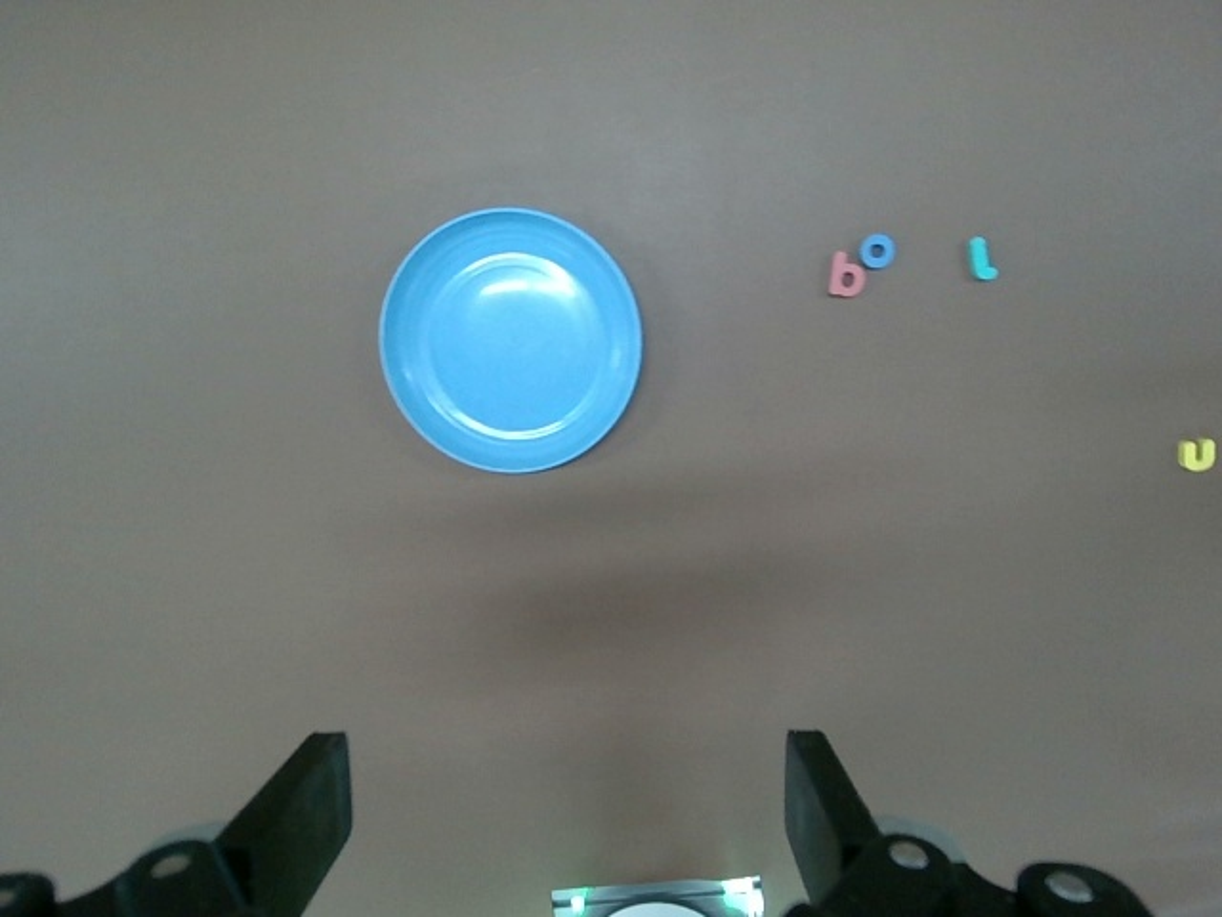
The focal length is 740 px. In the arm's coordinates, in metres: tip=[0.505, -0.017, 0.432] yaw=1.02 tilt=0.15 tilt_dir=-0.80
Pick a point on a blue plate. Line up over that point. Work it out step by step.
Blue plate: pixel (510, 319)
Going straight down, the gripper lands at: (623, 415)
Offset right in the image ≈ -0.085 m
Offset up in the image ≈ 0.077 m
Image right, in the arm's axes = (cos(yaw), sin(yaw)) = (cos(1.02), sin(1.02)) = (0.523, 0.852)
Image up, in the arm's axes = (-sin(yaw), cos(yaw)) = (-0.852, 0.523)
Move = offset right · image right + offset up · image up = -0.085 · (0.523, 0.852) + 0.077 · (-0.852, 0.523) = (-0.110, -0.032) m
Goal = tip + move = (0.505, -0.017) + (-0.110, -0.032) = (0.395, -0.049) m
Length of the move = √((-0.110)² + (-0.032)²) = 0.115 m
Lined up before moving (within 0.02 m)? 0.115 ≥ 0.02, so no
